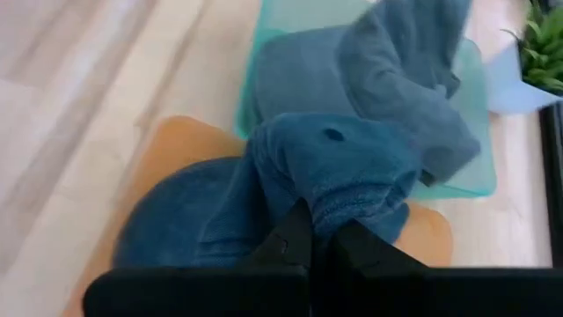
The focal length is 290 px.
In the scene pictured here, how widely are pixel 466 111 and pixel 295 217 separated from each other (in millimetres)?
299

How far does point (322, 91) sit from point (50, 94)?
23.9 cm

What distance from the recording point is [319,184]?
0.10 m

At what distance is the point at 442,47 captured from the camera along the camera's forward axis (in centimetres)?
27.6

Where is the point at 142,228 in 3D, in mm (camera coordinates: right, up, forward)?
(-92, -45, 186)

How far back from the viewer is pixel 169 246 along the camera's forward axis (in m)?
0.18

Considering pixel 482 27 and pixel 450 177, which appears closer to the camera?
pixel 450 177

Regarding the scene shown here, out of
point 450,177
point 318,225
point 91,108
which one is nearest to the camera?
point 318,225

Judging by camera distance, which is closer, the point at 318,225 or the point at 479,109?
the point at 318,225

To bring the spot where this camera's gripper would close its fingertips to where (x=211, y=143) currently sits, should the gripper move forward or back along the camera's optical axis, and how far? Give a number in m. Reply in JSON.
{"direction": "forward", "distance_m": 0.107}

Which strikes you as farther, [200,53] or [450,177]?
[200,53]

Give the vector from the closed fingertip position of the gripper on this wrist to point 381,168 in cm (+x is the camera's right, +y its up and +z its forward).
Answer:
(2.3, 1.6, -1.3)

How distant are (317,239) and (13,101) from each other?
0.29 meters

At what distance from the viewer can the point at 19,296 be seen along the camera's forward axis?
0.665ft

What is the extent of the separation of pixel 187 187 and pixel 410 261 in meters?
0.17

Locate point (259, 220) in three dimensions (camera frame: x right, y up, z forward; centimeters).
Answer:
(-1.1, -2.8, 13.2)

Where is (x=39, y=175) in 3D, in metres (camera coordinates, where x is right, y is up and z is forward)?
(-0.198, -0.012, 0.228)

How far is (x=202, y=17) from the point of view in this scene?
0.32 m

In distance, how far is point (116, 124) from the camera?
25.6 centimetres

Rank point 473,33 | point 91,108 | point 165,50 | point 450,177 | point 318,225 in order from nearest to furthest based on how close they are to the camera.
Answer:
point 318,225 < point 450,177 < point 91,108 < point 165,50 < point 473,33

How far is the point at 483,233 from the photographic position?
13.03 inches

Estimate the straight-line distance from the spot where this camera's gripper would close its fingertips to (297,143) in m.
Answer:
0.03

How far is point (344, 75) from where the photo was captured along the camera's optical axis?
0.23m

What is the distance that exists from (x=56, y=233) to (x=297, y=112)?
21.5 cm

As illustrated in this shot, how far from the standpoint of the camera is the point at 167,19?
30.3cm

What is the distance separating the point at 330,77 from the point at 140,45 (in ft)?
0.64

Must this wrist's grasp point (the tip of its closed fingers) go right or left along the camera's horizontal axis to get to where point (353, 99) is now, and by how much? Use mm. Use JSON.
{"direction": "right", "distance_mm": 47}
